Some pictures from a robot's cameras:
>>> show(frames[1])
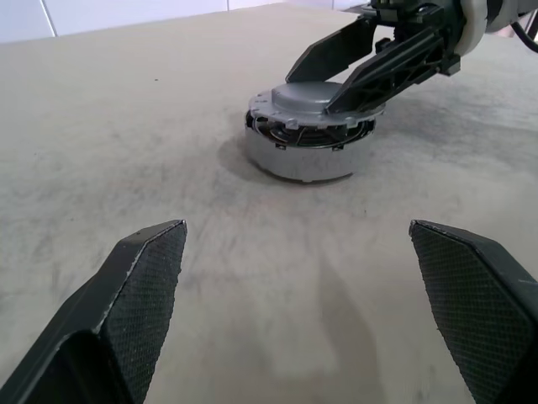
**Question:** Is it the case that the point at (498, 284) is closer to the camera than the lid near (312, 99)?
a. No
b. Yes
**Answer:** b. Yes

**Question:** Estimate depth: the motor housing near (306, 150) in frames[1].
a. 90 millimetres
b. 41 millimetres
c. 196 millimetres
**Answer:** c. 196 millimetres

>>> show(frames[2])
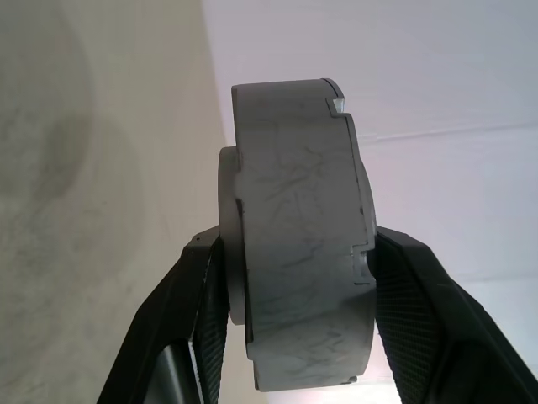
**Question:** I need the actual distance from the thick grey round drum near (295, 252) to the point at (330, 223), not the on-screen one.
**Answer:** 11 millimetres

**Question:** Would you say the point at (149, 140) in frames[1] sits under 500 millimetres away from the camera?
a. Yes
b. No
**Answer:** a. Yes

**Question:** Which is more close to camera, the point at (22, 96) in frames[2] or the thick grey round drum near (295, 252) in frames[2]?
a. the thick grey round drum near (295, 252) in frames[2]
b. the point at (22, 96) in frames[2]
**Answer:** a. the thick grey round drum near (295, 252) in frames[2]

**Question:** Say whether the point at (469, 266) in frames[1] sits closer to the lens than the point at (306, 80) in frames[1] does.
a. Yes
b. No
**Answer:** a. Yes

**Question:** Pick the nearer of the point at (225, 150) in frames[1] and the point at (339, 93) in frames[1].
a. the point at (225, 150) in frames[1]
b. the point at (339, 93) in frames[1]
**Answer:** b. the point at (339, 93) in frames[1]

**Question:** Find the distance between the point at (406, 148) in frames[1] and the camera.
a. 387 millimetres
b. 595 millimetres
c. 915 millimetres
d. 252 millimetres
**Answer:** d. 252 millimetres

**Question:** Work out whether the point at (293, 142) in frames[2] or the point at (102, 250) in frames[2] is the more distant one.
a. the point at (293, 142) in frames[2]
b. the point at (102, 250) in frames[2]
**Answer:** b. the point at (102, 250) in frames[2]

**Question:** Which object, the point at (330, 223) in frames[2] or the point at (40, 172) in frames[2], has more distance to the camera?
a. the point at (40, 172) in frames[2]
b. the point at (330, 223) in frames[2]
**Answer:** a. the point at (40, 172) in frames[2]

